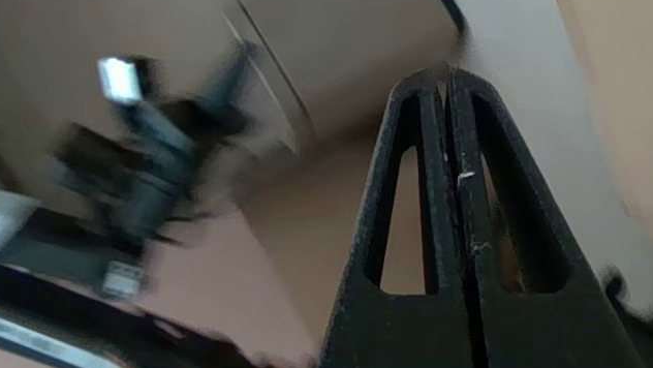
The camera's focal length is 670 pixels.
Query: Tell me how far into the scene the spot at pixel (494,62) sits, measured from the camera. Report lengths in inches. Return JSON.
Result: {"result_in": 36.9}
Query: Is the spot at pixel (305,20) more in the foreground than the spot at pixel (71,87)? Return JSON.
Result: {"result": true}
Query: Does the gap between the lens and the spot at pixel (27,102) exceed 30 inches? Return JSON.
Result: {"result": true}
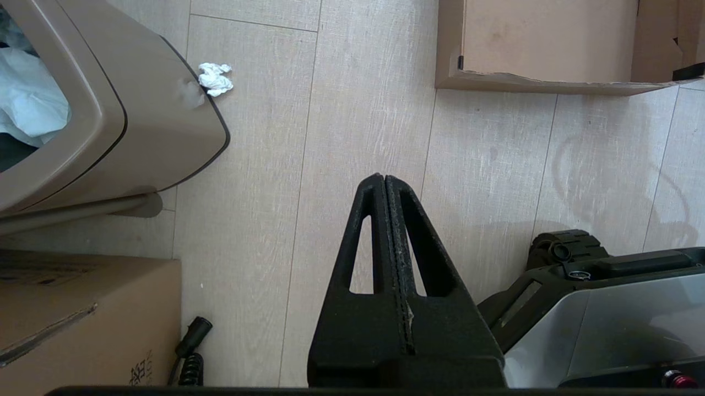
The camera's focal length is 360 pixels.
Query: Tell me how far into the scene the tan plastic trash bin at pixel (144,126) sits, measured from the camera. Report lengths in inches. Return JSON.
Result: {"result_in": 13.0}
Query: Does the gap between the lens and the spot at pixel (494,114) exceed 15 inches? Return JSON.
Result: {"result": true}
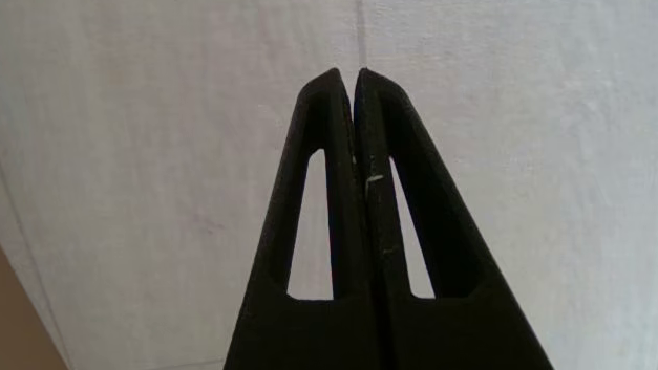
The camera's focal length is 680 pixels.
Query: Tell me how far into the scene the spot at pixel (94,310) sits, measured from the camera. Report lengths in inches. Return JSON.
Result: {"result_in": 17.8}
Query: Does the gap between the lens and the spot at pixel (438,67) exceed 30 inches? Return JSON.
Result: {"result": false}
